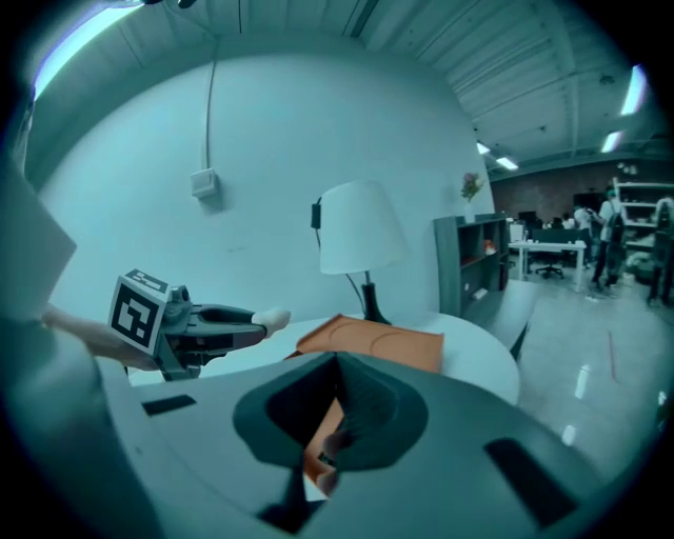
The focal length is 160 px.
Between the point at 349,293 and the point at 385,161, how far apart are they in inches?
25.18

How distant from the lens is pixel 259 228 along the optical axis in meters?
0.526

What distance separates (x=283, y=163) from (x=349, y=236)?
47.7 centimetres

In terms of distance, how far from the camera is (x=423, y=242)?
0.763 m

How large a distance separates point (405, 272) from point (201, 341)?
0.776 m

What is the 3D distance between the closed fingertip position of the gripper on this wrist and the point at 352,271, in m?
0.185

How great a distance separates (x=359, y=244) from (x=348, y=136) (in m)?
0.631

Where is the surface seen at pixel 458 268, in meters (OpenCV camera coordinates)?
(0.608, -0.009, 0.699)

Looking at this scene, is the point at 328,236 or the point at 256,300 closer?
the point at 328,236

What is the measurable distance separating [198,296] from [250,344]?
0.504m

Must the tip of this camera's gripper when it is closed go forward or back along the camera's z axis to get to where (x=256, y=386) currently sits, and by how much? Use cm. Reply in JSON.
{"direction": "back", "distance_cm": 5.4}

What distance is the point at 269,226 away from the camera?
0.535 m

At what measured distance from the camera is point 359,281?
0.668 m

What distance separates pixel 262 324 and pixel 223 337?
0.055 meters

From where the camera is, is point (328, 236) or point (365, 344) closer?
point (365, 344)

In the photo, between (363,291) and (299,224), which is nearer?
(363,291)

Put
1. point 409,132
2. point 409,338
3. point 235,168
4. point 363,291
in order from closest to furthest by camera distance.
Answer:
point 409,338 < point 363,291 < point 235,168 < point 409,132

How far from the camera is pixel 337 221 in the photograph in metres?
0.297

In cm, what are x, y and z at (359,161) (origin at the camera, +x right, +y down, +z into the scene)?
(8.9, -47.9, 61.3)

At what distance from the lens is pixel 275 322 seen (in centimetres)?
21.1

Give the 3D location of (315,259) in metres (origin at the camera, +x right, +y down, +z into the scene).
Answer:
(-0.091, -0.043, 0.602)

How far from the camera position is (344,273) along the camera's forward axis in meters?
0.288

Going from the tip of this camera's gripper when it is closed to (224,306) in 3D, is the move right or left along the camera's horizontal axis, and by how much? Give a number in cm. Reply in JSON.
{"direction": "left", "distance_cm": 18.0}

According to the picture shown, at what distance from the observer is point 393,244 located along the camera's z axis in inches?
10.94

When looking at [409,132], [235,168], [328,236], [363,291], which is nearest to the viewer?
[328,236]

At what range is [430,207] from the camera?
0.761m

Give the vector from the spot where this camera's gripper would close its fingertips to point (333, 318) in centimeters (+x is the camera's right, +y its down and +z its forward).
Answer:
(-0.7, 6.1, 26.3)
